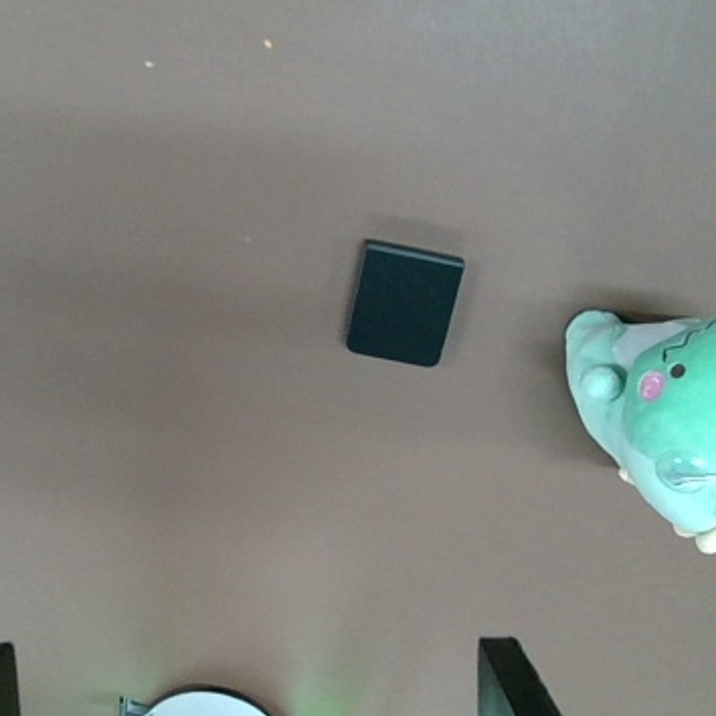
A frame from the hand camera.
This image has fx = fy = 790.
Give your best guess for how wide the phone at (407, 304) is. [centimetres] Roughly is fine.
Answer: It's about 7 cm across.
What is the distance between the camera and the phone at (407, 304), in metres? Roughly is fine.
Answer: The camera is 0.57 m from the phone at (407, 304).
